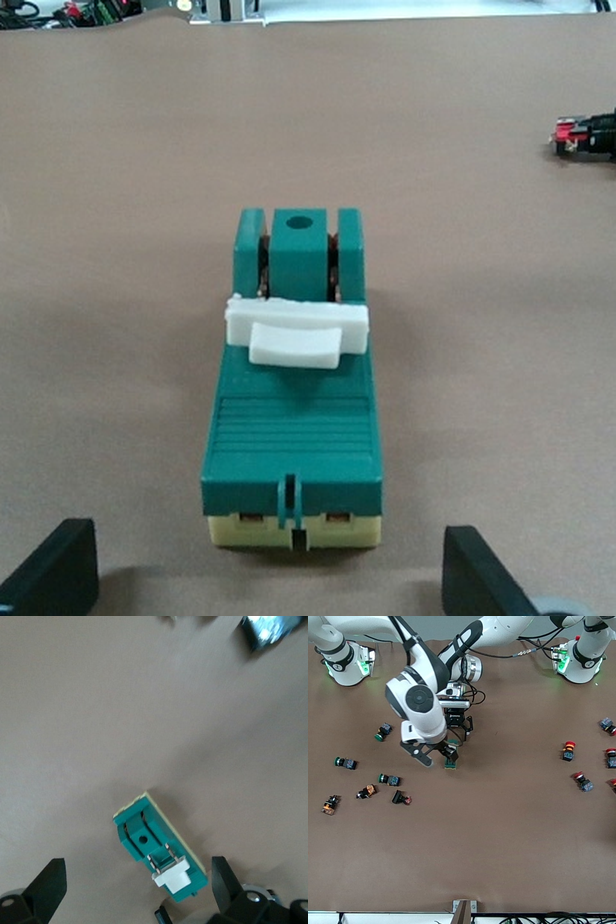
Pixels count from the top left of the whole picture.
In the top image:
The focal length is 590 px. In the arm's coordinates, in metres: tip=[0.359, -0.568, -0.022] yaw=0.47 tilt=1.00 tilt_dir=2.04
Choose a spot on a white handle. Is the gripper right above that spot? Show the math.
White handle: pixel (298, 334)
Where the gripper would land: (272, 555)
Offset right in the image ≈ 0.009 m
Offset up in the image ≈ 0.029 m
Image right, in the arm's axes = (cos(yaw), sin(yaw)) = (cos(0.47), sin(0.47)) = (0.892, 0.453)
Image up, in the arm's axes = (-sin(yaw), cos(yaw)) = (-0.453, 0.892)
Move = offset right × image right + offset up × image up = 0.009 × (0.892, 0.453) + 0.029 × (-0.453, 0.892) = (-0.005, 0.030) m
Target = tip + move = (0.359, -0.568) + (-0.005, 0.030) = (0.354, -0.538) m
Length of the move = √((-0.005)² + 0.030²) = 0.030 m
Lined up (within 0.02 m)? 0.030 ≥ 0.02, so no
